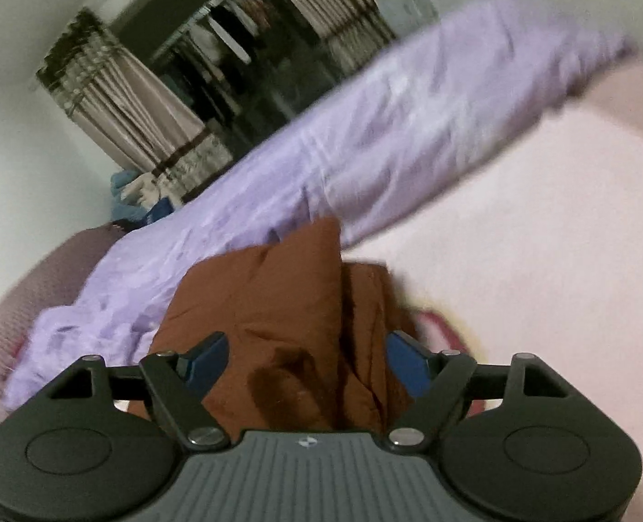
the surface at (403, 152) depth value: 0.4 m
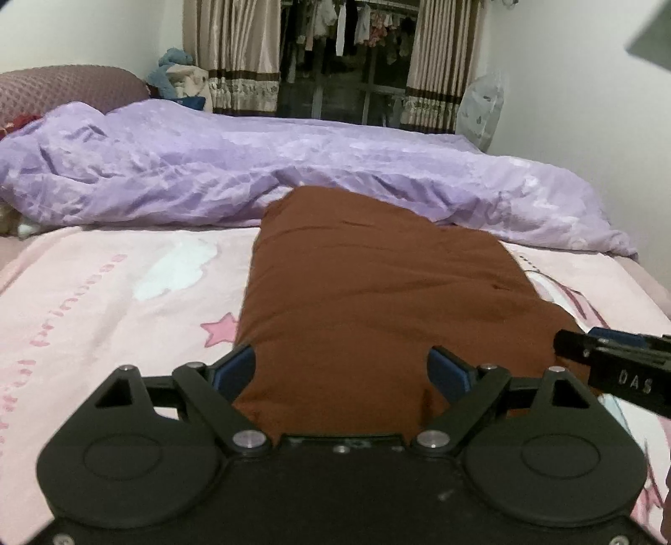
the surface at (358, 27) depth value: 2.4 m
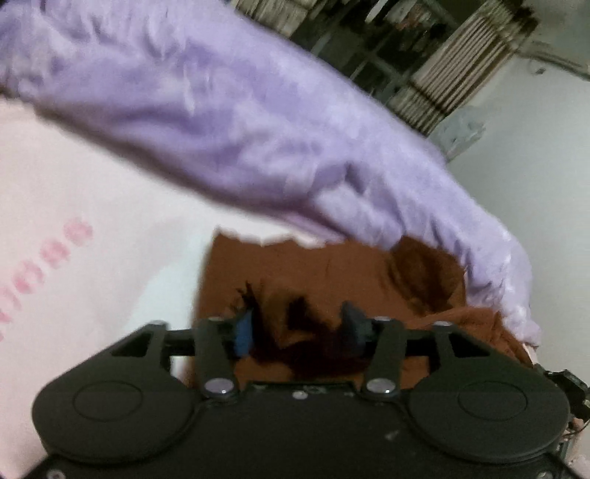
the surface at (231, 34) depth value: 0.4 m
